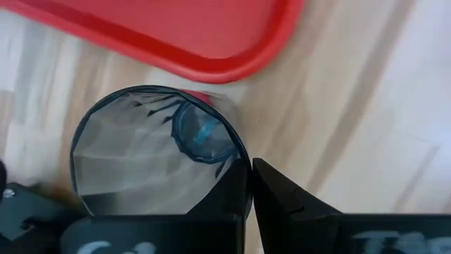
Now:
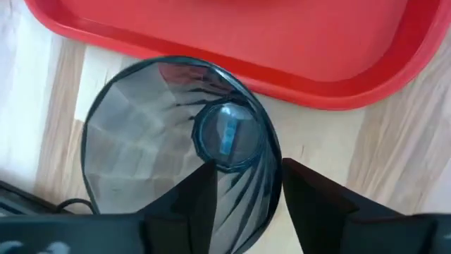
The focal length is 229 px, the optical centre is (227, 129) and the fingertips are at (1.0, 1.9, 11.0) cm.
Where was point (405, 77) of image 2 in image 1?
[274, 53]
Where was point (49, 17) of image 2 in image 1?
out of view
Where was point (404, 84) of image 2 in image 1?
[274, 57]
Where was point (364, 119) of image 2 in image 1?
[247, 88]
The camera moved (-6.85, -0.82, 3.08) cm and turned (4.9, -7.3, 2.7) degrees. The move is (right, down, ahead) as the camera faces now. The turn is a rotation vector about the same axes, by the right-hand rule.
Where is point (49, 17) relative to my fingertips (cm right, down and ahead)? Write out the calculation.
Match in image 1: out of view, so can't triangulate
Estimated depth ≈ 21.3 cm
Right of the camera ≈ -16.8 cm
Down from the camera ≈ -10.5 cm
From the fingertips = (right, down, depth) - fingertips = (-16.8, -10.5, 21.3) - (1.0, 1.9, 11.0) = (-17.8, -12.4, 10.3) cm
If I closed now, would that point be between the fingertips? no
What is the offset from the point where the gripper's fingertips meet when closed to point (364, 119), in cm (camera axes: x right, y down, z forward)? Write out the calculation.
Match in image 1: (247, 88)
Lens distortion: small
With the camera's turn undone = (247, 88) rotated by (-4.9, 7.3, -2.7) degrees = (275, 106)
Shift in x = 275 - 364 = -89 px
Pixels from centre = 275 - 227 = 48 px
Depth = (focal length · move right - pixels from centre · move ahead) / shift = (229 · (-6.85) - 48 · 3.08) / (-89) = (-1568.65 - 147.84) / (-89) = -1716.49 / (-89) = 19.3 cm
Right of the camera ≈ 11.7 cm
Down from the camera ≈ -0.9 cm
From the fingertips = (right, down, depth) - fingertips = (11.7, -0.9, 19.3) - (1.0, 1.9, 11.0) = (10.7, -2.8, 8.3) cm
If I closed now, would that point be between the fingertips? no
